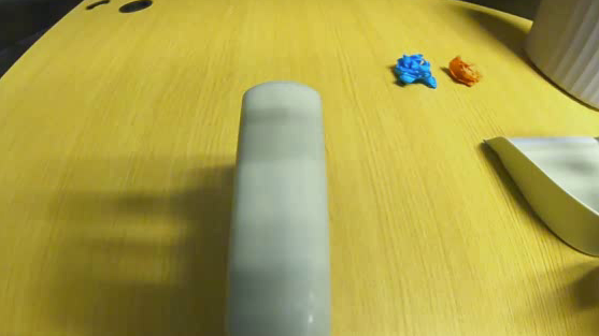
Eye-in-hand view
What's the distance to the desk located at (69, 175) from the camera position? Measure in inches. Roughly 8.9 inches.
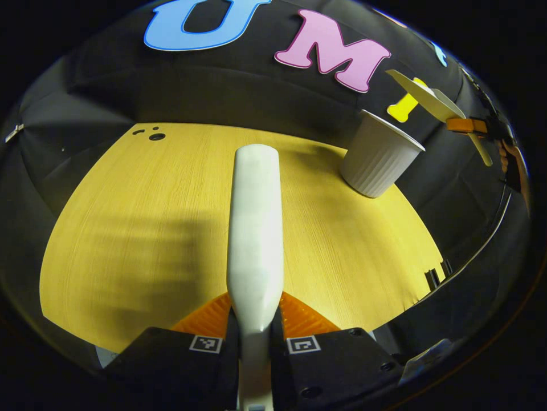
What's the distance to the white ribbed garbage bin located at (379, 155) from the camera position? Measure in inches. Roughly 16.0 inches.
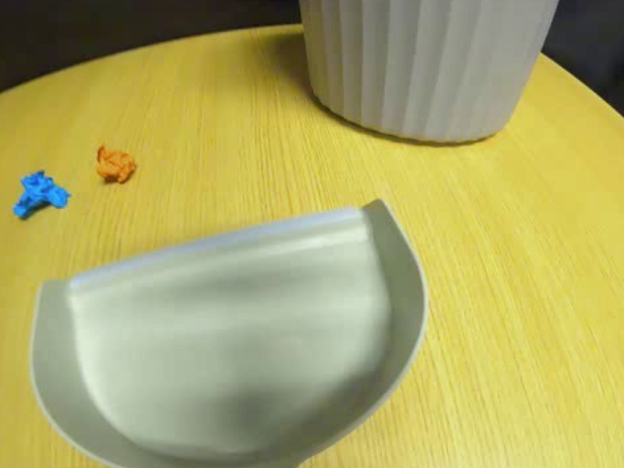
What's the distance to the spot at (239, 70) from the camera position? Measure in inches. Roughly 16.3 inches.
